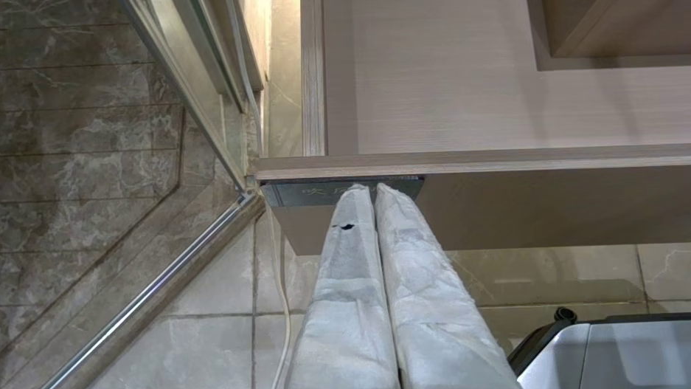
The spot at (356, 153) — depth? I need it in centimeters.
45.6
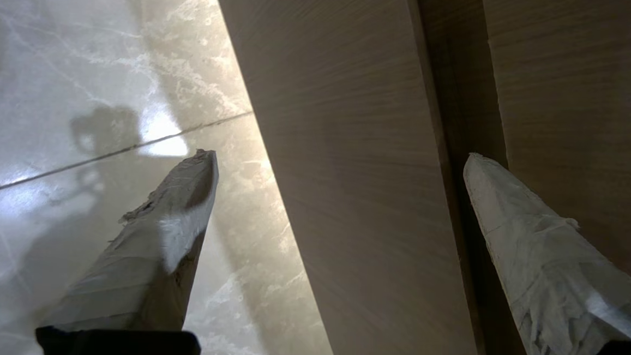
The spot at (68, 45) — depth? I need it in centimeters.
41.1
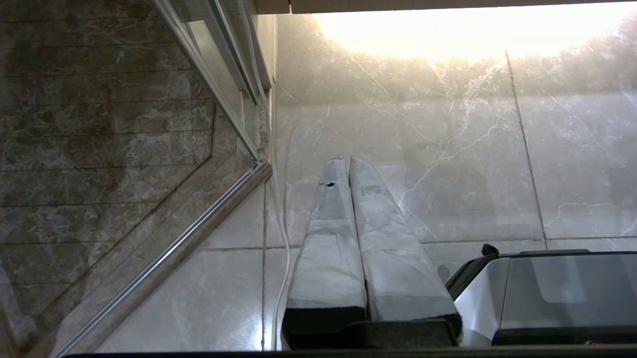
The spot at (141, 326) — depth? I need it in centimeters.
56.4
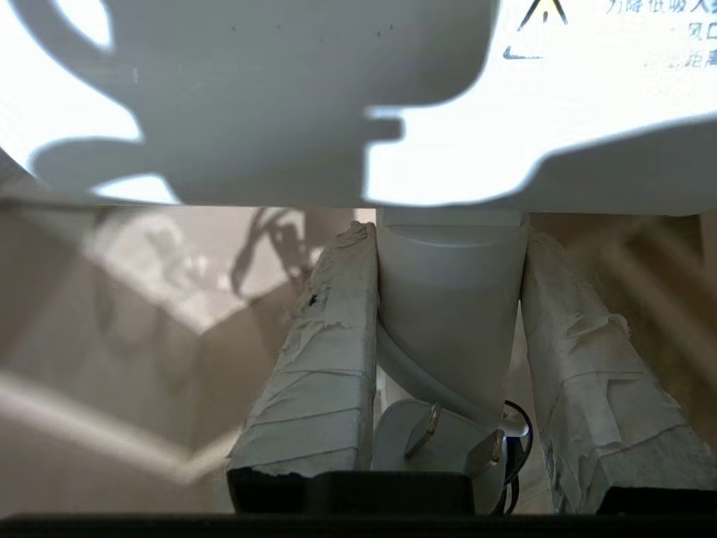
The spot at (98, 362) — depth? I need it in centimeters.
31.3
